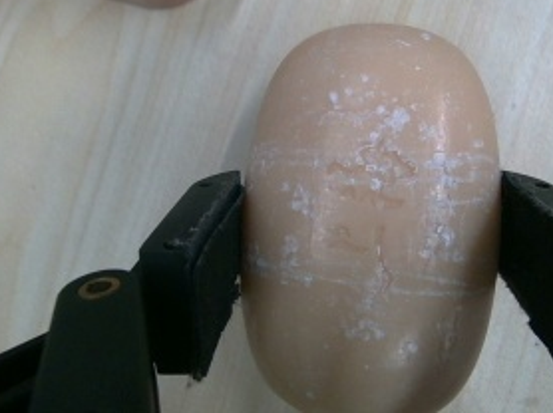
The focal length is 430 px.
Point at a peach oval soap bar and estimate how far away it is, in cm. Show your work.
Location: (372, 177)
Endpoints: (245, 218), (498, 218)
Size in the image = 498 - 245 = 253 px
True size ≈ 5.0 cm
Distance = focal length × true size / size in the image = 430 × 5.0 / 253 = 8.5 cm
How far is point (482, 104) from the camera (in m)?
0.088
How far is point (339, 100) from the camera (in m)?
0.082
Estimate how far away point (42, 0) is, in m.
0.135
